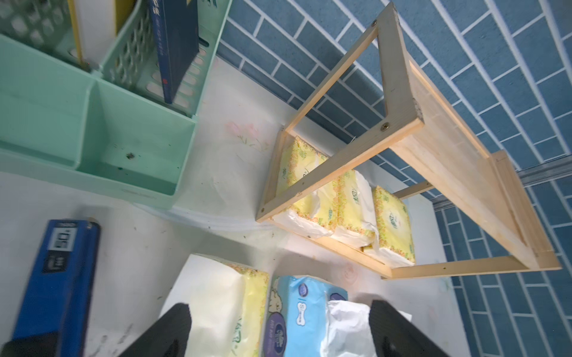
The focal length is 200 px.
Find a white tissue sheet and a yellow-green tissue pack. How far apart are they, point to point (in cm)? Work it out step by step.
White tissue sheet: at (209, 284), depth ≈ 19.3 cm
Yellow-green tissue pack: at (392, 249), depth ≈ 34.3 cm
Offset across the image ≈ 26.0 cm
Depth offset = 34.3 - 19.3 = 15.0 cm
Total distance = √(offset across the image² + depth offset²) = √(26.0² + 15.0²) = 30.0 cm
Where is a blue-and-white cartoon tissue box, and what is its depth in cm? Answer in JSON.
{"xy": [300, 295], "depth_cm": 24.6}
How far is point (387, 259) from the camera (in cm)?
36.9
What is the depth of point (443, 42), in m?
0.334
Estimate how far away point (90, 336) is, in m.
0.176
